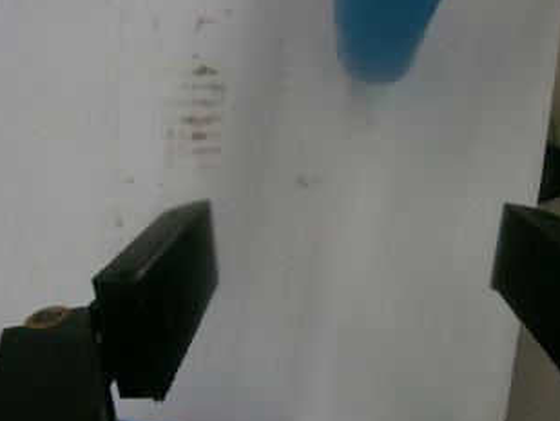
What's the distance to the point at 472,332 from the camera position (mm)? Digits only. 266
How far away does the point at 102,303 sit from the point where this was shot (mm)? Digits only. 72
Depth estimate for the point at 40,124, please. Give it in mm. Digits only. 301
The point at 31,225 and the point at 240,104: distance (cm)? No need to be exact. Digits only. 18
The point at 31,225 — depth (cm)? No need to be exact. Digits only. 31
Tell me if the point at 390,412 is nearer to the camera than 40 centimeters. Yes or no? Yes
